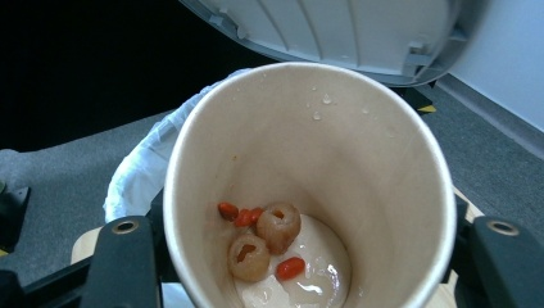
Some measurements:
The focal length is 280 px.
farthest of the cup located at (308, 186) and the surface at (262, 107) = cup located at (308, 186)
